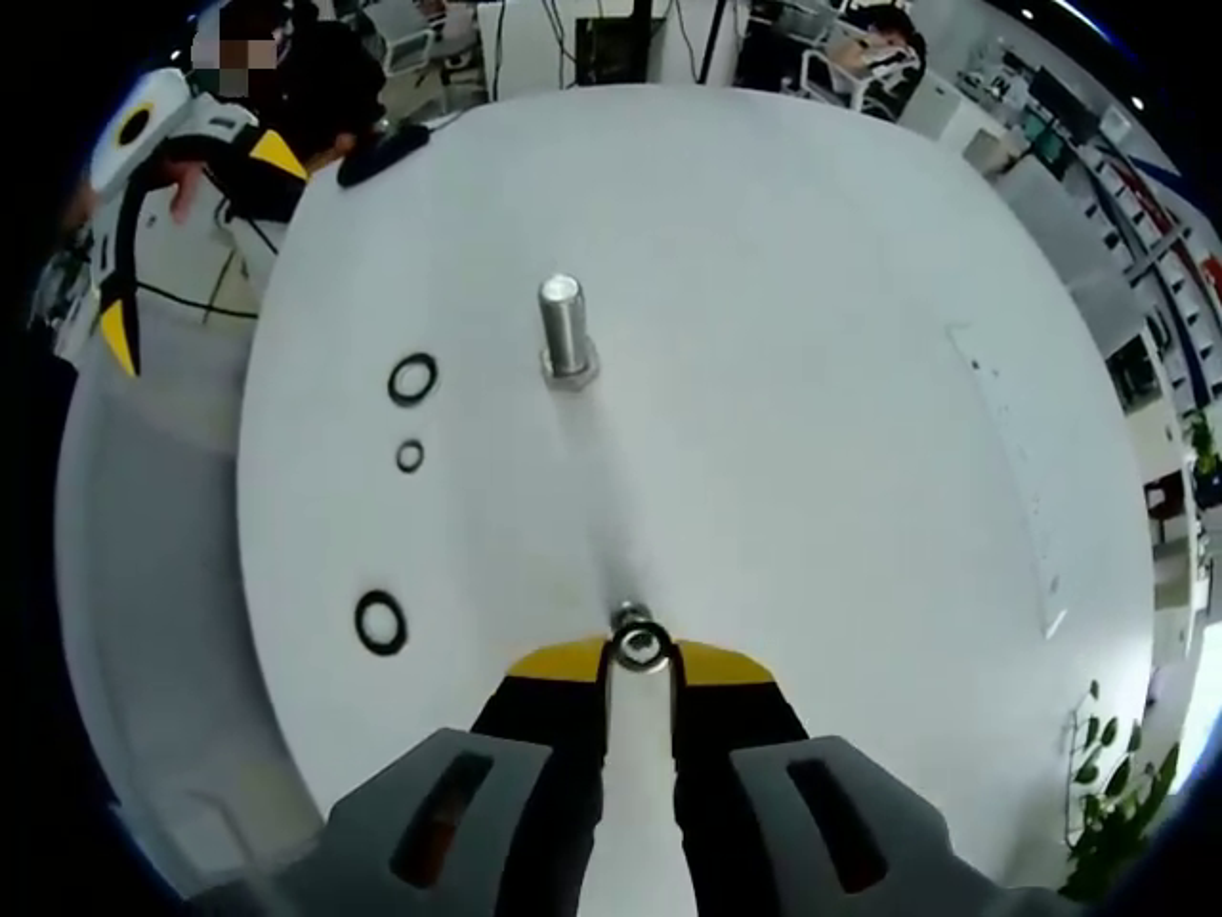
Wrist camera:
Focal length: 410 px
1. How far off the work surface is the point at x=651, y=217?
Its height is 0.0 centimetres.
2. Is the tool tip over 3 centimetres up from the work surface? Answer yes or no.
yes
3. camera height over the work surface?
It's 19.4 centimetres up.
